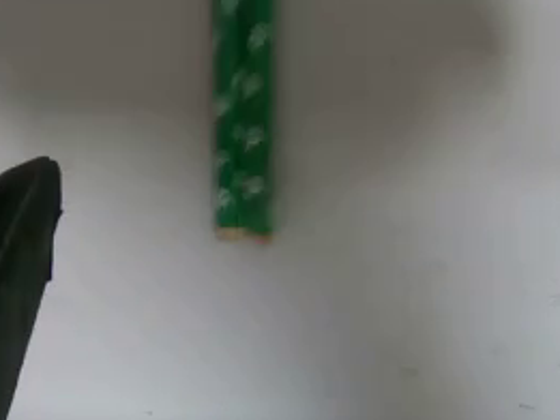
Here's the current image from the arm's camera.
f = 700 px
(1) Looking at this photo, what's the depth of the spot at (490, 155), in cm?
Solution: As far as I can tell, the spot at (490, 155) is 18.5 centimeters from the camera.
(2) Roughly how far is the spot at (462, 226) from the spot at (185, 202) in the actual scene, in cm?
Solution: The actual distance between the spot at (462, 226) and the spot at (185, 202) is close to 7.5 centimeters.
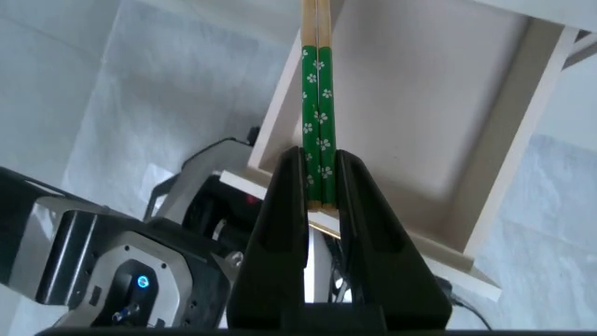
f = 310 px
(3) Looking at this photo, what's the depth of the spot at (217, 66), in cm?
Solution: As far as I can tell, the spot at (217, 66) is 104.6 centimeters from the camera.
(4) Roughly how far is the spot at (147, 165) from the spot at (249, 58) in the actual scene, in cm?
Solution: The actual distance between the spot at (147, 165) and the spot at (249, 58) is close to 55.4 centimeters.
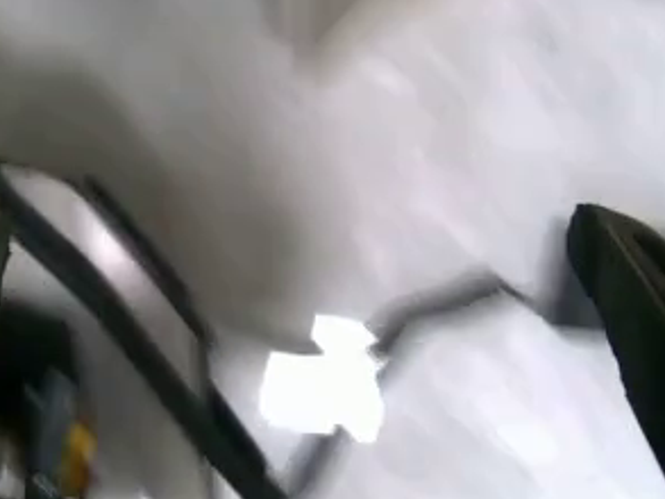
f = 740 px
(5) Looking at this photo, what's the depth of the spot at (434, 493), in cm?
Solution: As far as I can tell, the spot at (434, 493) is 88.0 centimeters from the camera.
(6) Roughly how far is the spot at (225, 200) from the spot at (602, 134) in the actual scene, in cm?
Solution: The actual distance between the spot at (225, 200) and the spot at (602, 134) is close to 39.5 centimeters.
